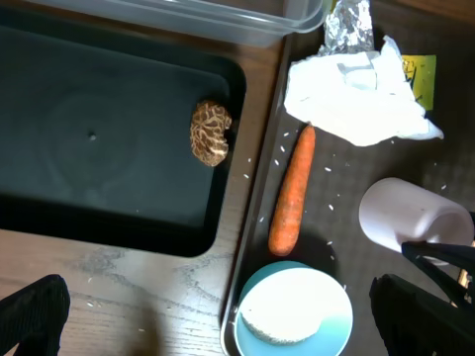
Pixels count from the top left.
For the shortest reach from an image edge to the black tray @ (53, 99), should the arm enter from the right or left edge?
Left.
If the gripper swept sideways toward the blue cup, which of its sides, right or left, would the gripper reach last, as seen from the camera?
Right.
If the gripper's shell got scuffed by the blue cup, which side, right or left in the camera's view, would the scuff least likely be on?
Left.
